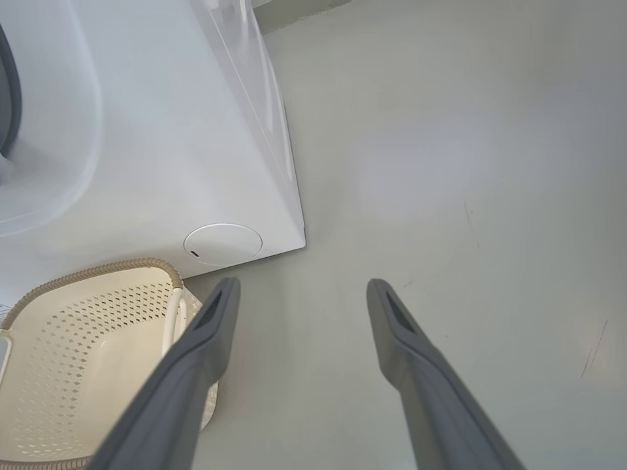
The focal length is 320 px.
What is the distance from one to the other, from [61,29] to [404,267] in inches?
16.74

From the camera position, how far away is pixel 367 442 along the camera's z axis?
0.349 meters

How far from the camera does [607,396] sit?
0.317 metres

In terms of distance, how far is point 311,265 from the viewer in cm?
47.6

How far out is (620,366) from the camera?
0.327 meters

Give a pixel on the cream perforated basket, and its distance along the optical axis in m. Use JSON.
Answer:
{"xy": [104, 313], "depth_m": 0.464}

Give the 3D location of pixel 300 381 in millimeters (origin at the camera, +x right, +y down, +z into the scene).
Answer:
(-16, 182, 397)

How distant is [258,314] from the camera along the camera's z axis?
457 mm

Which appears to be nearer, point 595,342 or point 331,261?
point 595,342

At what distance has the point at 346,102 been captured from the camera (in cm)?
64.0

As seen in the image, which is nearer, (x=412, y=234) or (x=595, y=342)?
(x=595, y=342)

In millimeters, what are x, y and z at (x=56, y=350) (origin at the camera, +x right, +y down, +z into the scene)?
(-380, 171, 442)

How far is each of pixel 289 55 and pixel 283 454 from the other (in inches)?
32.53

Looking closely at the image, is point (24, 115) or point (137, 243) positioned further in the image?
point (137, 243)

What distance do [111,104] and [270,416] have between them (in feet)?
1.220

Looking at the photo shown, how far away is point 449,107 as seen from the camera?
1.860 ft

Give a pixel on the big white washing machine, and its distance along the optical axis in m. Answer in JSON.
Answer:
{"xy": [169, 131], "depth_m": 0.274}

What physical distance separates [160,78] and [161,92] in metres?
0.011

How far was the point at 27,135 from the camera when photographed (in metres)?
0.269
